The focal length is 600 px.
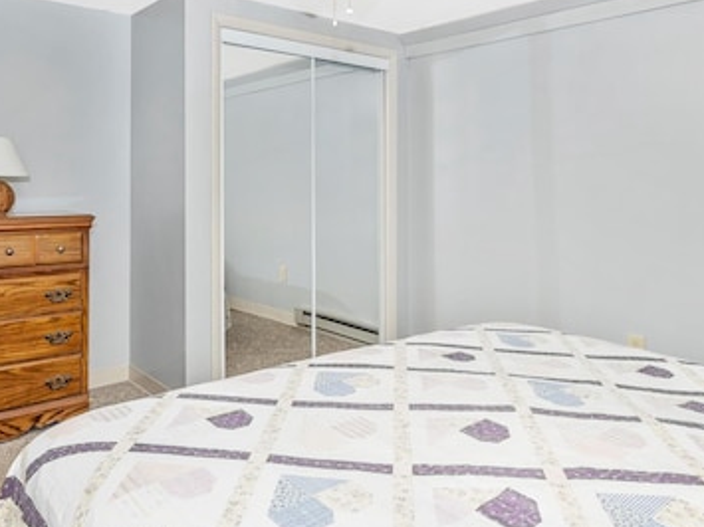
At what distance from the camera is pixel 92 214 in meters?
3.44

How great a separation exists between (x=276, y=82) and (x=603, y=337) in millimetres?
2355

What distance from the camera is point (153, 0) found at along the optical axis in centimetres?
337

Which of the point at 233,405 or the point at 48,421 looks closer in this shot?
the point at 233,405

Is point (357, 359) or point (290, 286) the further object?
point (290, 286)

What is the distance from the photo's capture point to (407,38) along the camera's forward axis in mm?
4166

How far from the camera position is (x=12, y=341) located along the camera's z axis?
302 centimetres

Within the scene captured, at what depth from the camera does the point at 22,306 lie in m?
3.03

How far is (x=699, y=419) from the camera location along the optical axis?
1722mm

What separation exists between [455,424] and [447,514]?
43 centimetres

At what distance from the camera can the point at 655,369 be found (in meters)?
2.15

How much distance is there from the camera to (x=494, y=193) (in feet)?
12.5

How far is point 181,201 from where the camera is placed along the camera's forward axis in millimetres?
3248

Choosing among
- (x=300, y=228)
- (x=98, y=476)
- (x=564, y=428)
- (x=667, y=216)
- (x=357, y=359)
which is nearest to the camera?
(x=98, y=476)

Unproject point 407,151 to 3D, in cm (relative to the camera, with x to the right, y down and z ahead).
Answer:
(40, -83, 433)

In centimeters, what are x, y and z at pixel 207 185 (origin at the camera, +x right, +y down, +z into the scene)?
(-80, -44, 326)

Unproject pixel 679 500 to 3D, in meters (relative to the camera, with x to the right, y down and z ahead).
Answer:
(0.65, 0.46, 1.29)

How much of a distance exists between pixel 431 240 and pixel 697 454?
9.34 ft

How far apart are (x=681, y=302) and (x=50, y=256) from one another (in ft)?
10.5

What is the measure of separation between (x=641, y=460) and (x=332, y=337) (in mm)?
2640

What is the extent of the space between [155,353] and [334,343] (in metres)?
1.11

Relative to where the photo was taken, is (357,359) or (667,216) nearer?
(357,359)

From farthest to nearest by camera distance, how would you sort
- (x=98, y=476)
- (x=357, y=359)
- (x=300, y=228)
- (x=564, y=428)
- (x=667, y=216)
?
(x=300, y=228) → (x=667, y=216) → (x=357, y=359) → (x=564, y=428) → (x=98, y=476)
